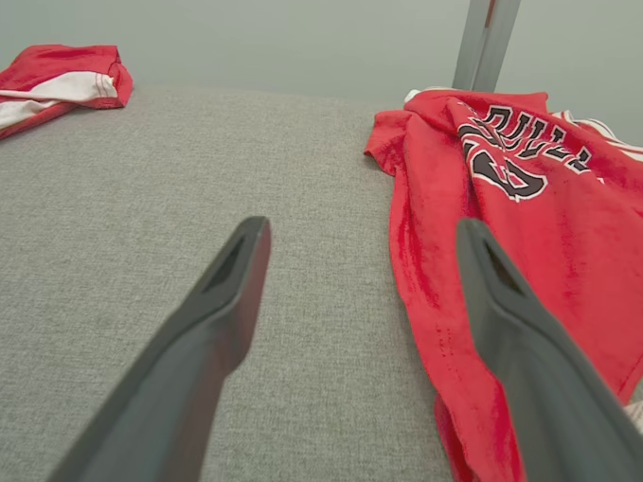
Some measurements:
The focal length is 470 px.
The distance between the lens and the garment at 576,214 is 10.9 inches.
The garment at 576,214 and the point at 184,26 are 26.5 inches apart.
The camera is separated from the point at 305,61 by 29.5 inches.
